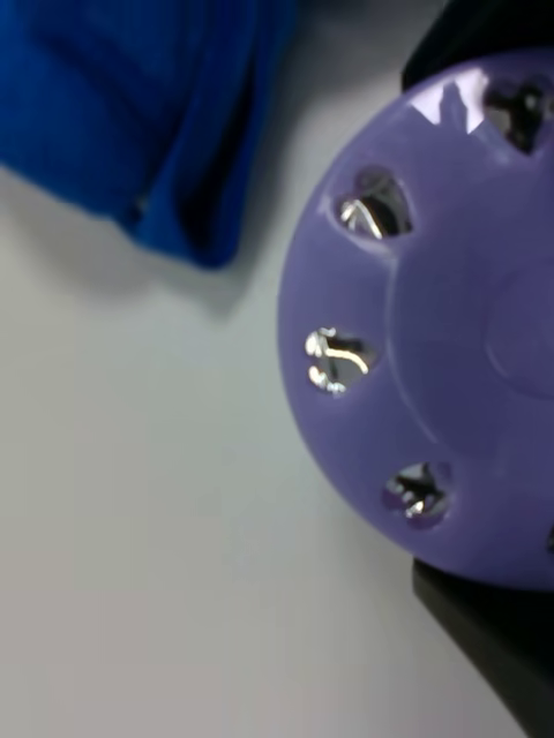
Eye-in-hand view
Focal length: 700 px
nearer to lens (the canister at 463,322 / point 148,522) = The canister at 463,322.
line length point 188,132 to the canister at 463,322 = 3 inches.
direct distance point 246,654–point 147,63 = 5 inches.
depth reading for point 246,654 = 7 inches.
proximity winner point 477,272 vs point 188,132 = Point 477,272.
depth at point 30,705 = 7 inches.
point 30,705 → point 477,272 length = 7 inches.
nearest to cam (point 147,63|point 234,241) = Point 147,63.
